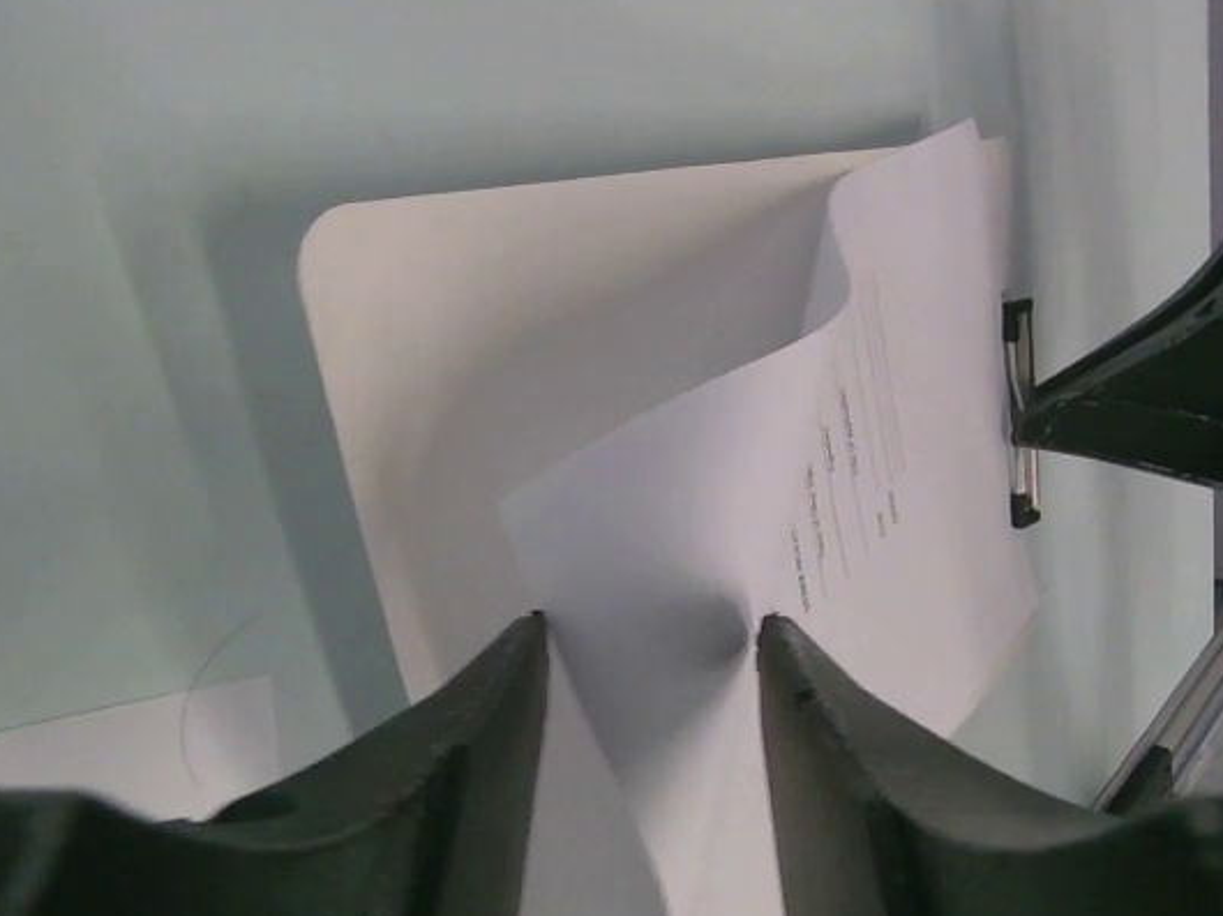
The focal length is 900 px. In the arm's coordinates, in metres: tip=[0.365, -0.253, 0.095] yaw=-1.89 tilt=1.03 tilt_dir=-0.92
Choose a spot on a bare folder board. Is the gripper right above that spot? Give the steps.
Bare folder board: pixel (515, 317)
Spot straight below the gripper: (591, 626)
Offset right in the image: about 0.029 m, after correcting for the viewing angle (in raw pixels, the point is left of the landing spot)
Offset up in the image: about 0.063 m
Image right, in the arm's axes = (cos(yaw), sin(yaw)) = (cos(-1.89), sin(-1.89)) = (-0.314, -0.949)
Image up, in the arm's axes = (-sin(yaw), cos(yaw)) = (0.949, -0.314)
Move = offset right * image right + offset up * image up = 0.029 * (-0.314, -0.949) + 0.063 * (0.949, -0.314) = (0.051, -0.047) m
Target = tip + move = (0.365, -0.253) + (0.051, -0.047) = (0.416, -0.300) m
Length of the move = sqrt(0.051^2 + (-0.047)^2) = 0.069 m
Lined up (within 0.02 m)? 0.069 >= 0.02, so no
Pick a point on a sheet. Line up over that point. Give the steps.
Sheet: pixel (882, 527)
Spot straight below the gripper: (591, 626)
Offset right in the image: about 0.165 m
Offset up in the image: about 0.004 m
Image right, in the arm's axes = (cos(yaw), sin(yaw)) = (cos(-1.89), sin(-1.89)) = (-0.314, -0.949)
Image up, in the arm's axes = (-sin(yaw), cos(yaw)) = (0.949, -0.314)
Move = offset right * image right + offset up * image up = 0.165 * (-0.314, -0.949) + 0.004 * (0.949, -0.314) = (-0.048, -0.158) m
Target = tip + move = (0.365, -0.253) + (-0.048, -0.158) = (0.317, -0.411) m
Length of the move = sqrt((-0.048)^2 + (-0.158)^2) = 0.165 m
Lined up before moving (within 0.02 m)? 0.165 >= 0.02, so no
